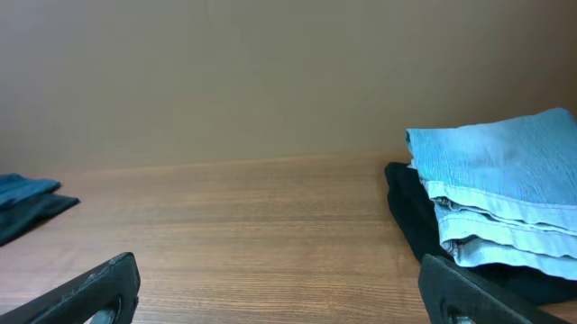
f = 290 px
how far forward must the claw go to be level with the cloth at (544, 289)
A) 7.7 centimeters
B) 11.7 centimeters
B
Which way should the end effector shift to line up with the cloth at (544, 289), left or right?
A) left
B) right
B
